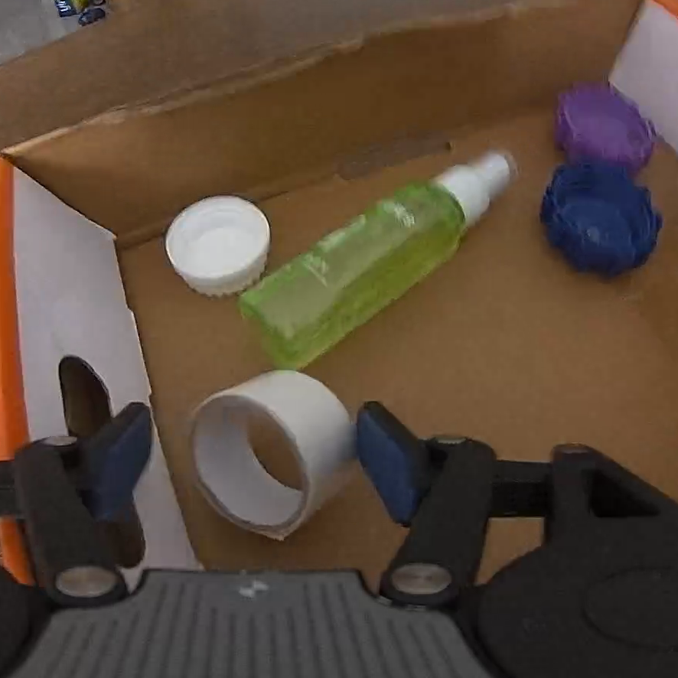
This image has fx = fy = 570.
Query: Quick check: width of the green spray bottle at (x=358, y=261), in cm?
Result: about 3.2 cm
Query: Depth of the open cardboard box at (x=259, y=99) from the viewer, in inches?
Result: about 8.3 in
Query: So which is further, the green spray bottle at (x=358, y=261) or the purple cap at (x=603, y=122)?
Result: the purple cap
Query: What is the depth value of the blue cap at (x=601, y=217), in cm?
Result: about 19.8 cm
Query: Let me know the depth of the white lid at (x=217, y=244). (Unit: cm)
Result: about 21.9 cm
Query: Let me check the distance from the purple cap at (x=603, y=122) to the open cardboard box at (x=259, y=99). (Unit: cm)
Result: about 16.1 cm
